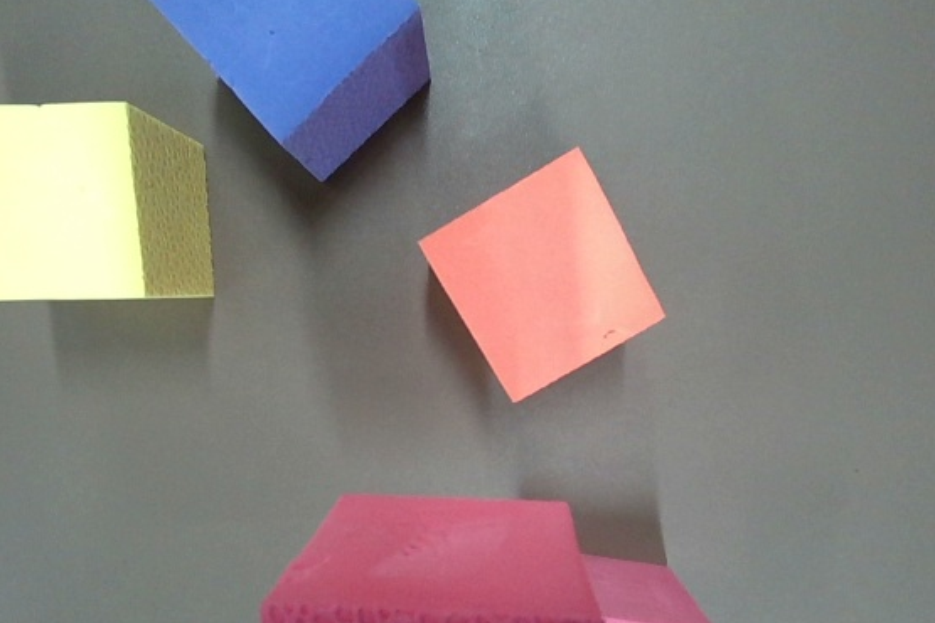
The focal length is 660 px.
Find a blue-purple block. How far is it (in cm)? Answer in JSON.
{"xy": [322, 64], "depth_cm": 20.1}
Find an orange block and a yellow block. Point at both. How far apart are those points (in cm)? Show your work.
Orange block: pixel (539, 271), depth ≈ 21.2 cm
Yellow block: pixel (71, 201), depth ≈ 20.5 cm
Gap in the image plane ≈ 15.0 cm
Depth gap = 21.2 - 20.5 = 0.7 cm
Total distance = √(gap in the image plane² + depth gap²) = √(15.0² + 0.7²) = 15.0 cm
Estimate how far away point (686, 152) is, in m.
0.27
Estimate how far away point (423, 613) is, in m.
0.11
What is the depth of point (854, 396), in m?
0.28
